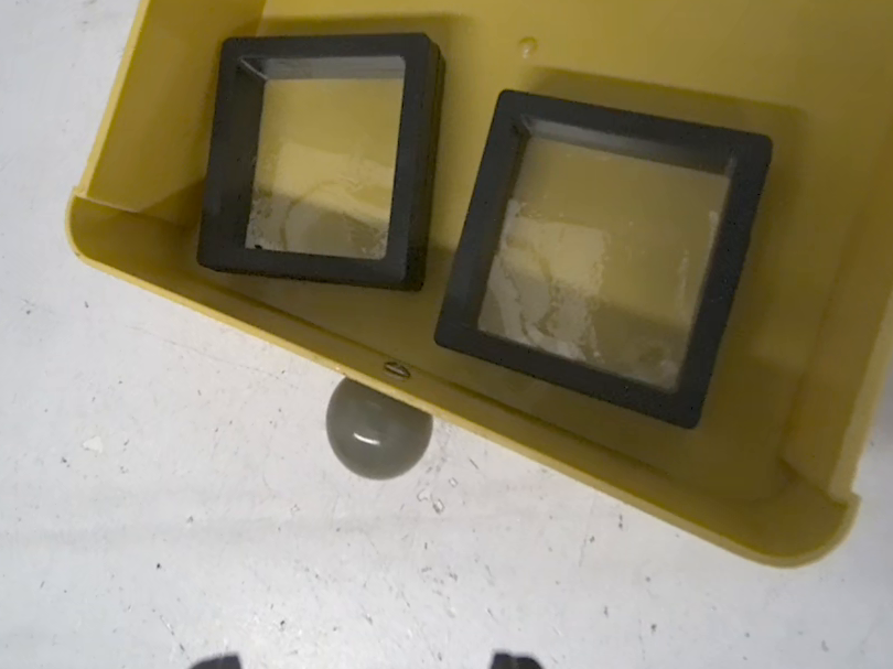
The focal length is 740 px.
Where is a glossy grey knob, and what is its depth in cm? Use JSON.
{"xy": [380, 430], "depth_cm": 19.3}
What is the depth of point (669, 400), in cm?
18.4
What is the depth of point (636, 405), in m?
0.188
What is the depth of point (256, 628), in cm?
23.8
